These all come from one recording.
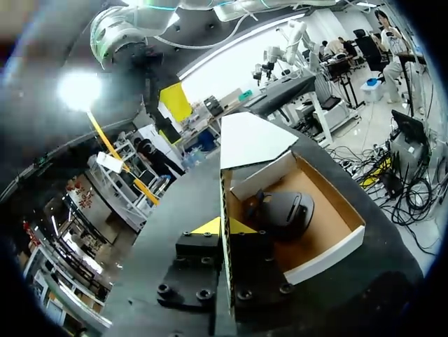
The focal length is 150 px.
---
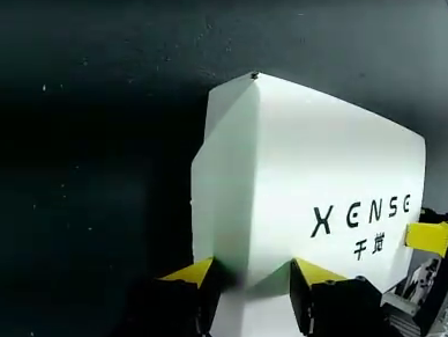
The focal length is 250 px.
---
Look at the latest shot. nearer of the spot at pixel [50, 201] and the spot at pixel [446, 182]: the spot at pixel [50, 201]
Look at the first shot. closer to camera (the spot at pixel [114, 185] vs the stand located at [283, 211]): the stand located at [283, 211]
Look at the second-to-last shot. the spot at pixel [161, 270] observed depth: 24 cm
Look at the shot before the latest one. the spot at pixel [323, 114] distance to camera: 121 cm
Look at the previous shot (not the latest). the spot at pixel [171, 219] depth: 43 cm
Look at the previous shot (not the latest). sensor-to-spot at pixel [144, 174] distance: 187 cm
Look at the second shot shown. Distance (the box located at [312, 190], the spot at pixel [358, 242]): 6 cm
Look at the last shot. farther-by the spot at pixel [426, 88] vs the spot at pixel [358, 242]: 12 cm
